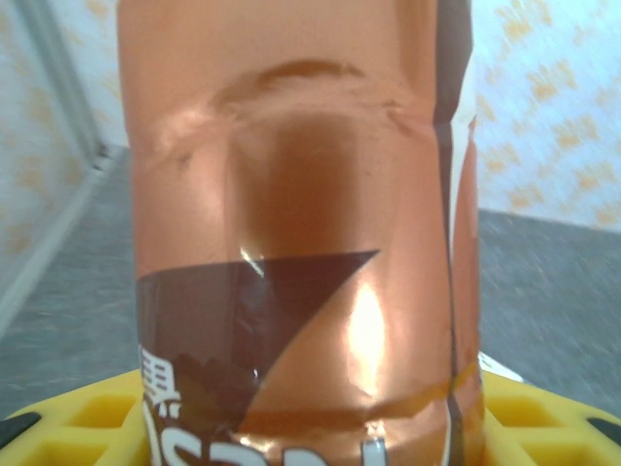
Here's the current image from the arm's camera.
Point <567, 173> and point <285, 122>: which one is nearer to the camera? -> point <285, 122>
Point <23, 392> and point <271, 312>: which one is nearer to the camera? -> point <271, 312>
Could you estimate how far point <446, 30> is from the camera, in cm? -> approx. 7 centimetres
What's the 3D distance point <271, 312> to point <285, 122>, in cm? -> approx. 3 centimetres
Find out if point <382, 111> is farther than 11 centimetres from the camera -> no
